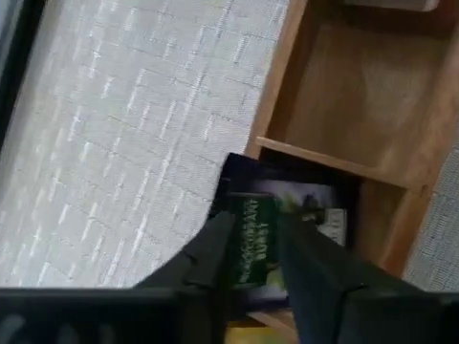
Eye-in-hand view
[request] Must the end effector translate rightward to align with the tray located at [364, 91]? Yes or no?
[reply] Yes.
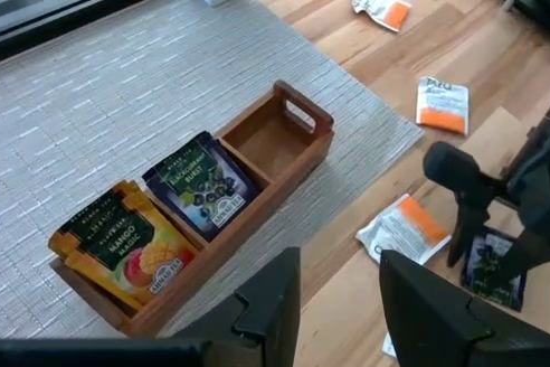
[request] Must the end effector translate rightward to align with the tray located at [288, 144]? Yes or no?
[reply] No.
